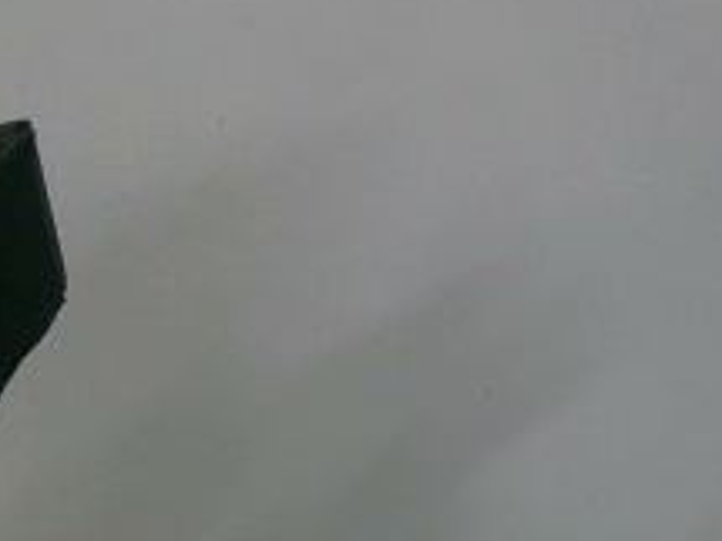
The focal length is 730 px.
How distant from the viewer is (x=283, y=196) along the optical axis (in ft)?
0.70

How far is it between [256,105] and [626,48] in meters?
0.13

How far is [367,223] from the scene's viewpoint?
21.0 centimetres

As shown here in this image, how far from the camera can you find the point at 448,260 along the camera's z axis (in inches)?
8.09

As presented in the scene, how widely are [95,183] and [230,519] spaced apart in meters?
0.10

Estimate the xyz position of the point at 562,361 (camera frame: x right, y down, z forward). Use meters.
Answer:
(0.053, 0.024, 0.193)

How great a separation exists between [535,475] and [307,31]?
0.523ft

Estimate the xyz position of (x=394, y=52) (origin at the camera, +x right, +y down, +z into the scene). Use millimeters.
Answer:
(12, -75, 244)

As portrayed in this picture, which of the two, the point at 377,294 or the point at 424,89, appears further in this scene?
the point at 424,89

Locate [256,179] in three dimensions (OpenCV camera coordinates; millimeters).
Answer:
(-31, -27, 215)

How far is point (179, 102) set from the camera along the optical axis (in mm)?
227

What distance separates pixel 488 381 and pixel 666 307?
0.06 metres

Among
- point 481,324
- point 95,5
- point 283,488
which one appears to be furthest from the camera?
point 95,5

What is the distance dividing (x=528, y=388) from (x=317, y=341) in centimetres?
5.6

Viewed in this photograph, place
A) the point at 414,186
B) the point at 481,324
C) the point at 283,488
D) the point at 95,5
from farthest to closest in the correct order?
1. the point at 95,5
2. the point at 414,186
3. the point at 481,324
4. the point at 283,488

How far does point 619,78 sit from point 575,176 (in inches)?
1.89

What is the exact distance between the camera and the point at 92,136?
0.718 feet

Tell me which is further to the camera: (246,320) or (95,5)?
(95,5)

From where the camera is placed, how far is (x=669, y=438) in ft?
0.61

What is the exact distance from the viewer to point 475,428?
18.3 centimetres

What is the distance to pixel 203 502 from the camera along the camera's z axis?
0.562 ft

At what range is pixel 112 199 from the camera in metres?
0.21
